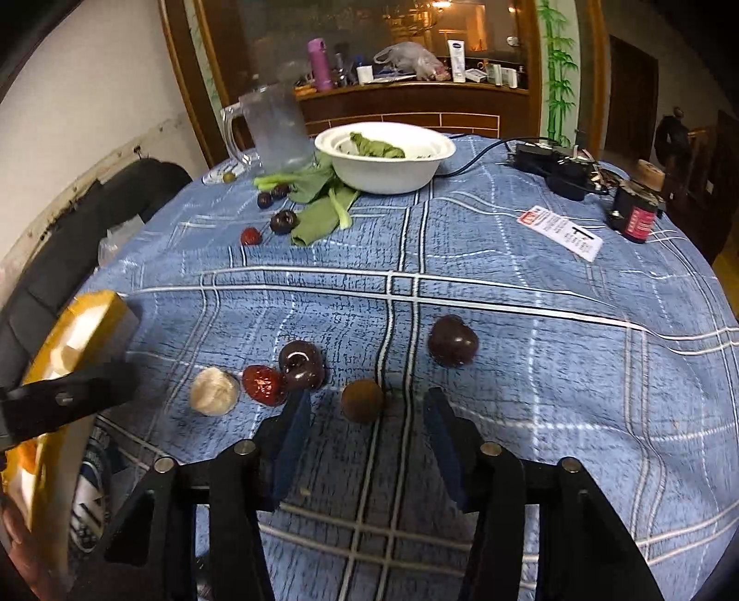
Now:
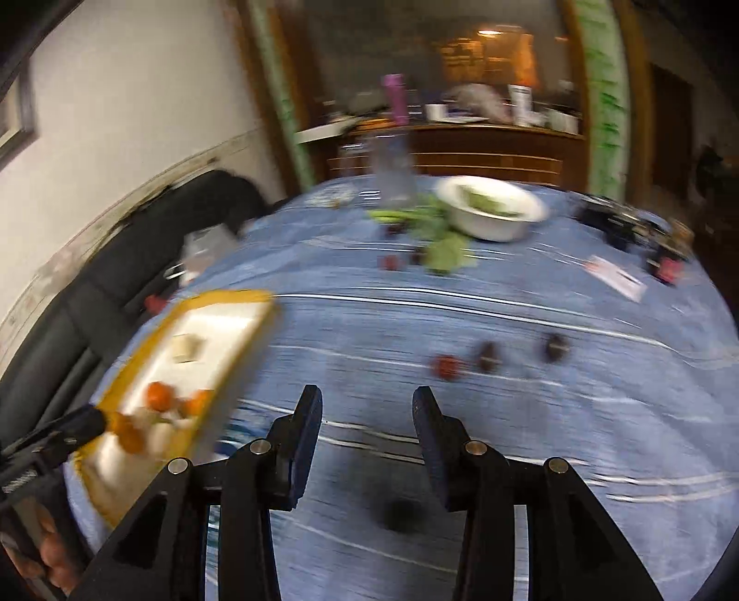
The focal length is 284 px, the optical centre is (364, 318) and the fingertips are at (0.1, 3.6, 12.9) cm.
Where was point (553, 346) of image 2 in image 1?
[436, 337]
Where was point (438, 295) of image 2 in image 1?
[287, 272]
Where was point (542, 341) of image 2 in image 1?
[422, 329]
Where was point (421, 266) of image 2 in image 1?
[287, 236]
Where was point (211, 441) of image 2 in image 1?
[76, 462]
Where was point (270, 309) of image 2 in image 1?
[113, 310]
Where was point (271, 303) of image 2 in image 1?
[114, 304]
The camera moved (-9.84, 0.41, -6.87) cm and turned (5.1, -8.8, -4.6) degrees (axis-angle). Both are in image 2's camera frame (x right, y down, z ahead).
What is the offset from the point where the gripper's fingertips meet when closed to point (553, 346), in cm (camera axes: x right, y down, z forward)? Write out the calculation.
In image 1: (436, 337)
Lens distortion: too large to triangulate
Depth by eye ≈ 20.4 cm
Right of the camera ≈ 16.1 cm
Down from the camera ≈ 2.3 cm
Offset = (right, down, depth) − fingertips = (16.1, 2.3, 20.4) − (0.1, 3.6, 12.9) = (16.0, -1.3, 7.5) cm
Between the fingers? no
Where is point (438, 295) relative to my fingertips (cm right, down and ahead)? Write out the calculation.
In image 1: (287, 272)
Lens distortion: small
Without the rotation = (287, 272) rotated by (-5.1, 8.8, 4.6) degrees = (336, 295)
Parallax in x = 336 − 438 = -102 px
Pixels from centre = 336 − 364 = -28 px
Depth = (focal length × move right − pixels from centre × move ahead) ÷ parallax = (284 × (-9.84) − (-28) × (-6.87)) ÷ (-102) = (-2794.56 − 192.36) ÷ (-102) = -2986.92 ÷ (-102) = 29.3 cm
Right of the camera ≈ 7.7 cm
Down from the camera ≈ -2.5 cm
Offset = (right, down, depth) − fingertips = (7.7, -2.5, 29.3) − (0.1, 3.6, 12.9) = (7.6, -6.1, 16.4) cm
Between the fingers? no
